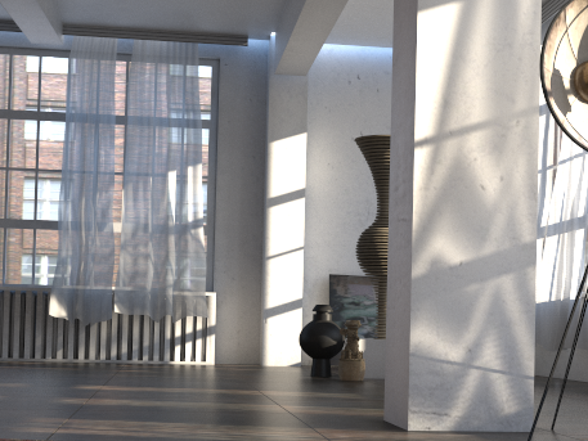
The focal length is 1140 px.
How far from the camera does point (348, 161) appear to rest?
14.2 metres

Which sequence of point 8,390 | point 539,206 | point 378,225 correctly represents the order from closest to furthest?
point 8,390 → point 378,225 → point 539,206

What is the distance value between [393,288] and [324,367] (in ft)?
17.6

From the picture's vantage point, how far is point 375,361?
34.7 feet

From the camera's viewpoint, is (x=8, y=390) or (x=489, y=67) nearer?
(x=489, y=67)

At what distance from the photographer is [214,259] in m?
13.9

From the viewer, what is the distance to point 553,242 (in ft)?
37.5

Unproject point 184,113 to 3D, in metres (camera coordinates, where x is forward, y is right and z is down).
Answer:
(13.86, -1.31, -1.27)

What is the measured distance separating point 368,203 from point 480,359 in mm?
9135

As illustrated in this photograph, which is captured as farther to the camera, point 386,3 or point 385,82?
point 385,82

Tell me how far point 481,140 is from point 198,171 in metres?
8.77

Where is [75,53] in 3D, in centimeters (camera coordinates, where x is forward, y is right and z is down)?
(1376, -258, -197)

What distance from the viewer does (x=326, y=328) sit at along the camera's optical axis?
1075 centimetres

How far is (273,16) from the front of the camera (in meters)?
13.0

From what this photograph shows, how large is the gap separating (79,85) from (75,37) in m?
0.57

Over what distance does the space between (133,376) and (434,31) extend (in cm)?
563

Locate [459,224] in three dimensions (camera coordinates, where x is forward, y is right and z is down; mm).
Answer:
(5175, 757, 18)

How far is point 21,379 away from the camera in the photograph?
8886 mm

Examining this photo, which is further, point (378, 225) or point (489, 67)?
point (378, 225)

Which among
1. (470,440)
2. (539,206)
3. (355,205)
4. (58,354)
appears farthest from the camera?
(355,205)

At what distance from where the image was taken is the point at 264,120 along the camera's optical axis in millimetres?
14176

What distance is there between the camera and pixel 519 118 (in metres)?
5.25

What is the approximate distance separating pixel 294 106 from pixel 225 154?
1.04 m
